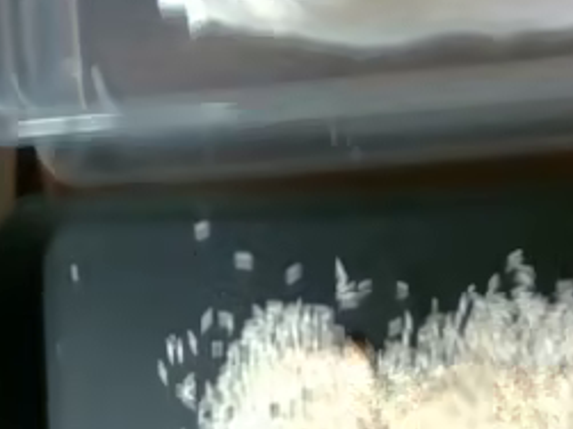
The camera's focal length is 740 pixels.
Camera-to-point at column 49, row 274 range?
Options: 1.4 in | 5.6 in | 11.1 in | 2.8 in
11.1 in
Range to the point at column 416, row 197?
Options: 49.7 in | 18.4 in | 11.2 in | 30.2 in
11.2 in
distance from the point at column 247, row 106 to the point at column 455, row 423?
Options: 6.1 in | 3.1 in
6.1 in
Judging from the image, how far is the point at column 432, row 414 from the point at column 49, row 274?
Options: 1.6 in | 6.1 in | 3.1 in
6.1 in
